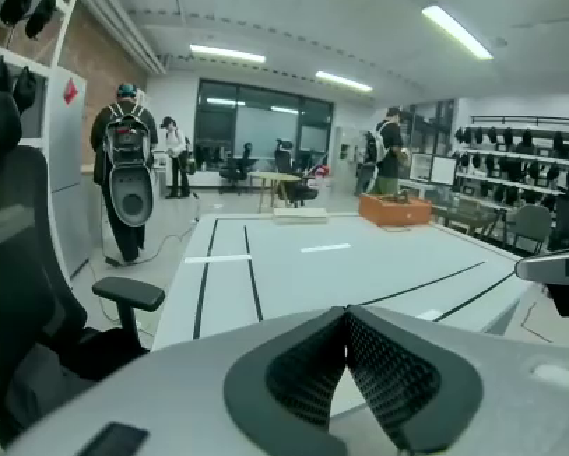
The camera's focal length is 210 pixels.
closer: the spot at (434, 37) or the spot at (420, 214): The spot at (420, 214).
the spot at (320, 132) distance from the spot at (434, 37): 11.7 feet.
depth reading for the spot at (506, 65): 4.6 feet.
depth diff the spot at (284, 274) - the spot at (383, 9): -3.7 feet.
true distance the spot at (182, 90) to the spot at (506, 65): 20.1 feet.
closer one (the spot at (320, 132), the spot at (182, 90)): The spot at (182, 90).
